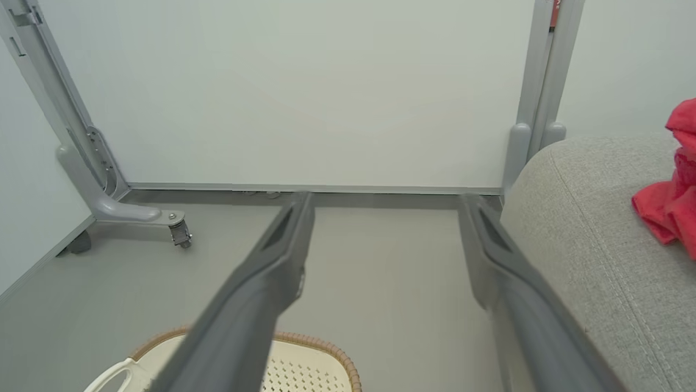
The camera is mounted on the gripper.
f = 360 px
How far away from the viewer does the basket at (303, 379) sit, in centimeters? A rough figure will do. Roughly 49 cm from the viewpoint.
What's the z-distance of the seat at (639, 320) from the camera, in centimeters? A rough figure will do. Approximately 24 cm.
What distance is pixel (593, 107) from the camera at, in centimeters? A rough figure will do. The depth is 65 cm.
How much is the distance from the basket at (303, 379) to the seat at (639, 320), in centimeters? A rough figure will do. approx 40 cm
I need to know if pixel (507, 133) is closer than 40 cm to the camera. no
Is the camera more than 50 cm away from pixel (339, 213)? yes
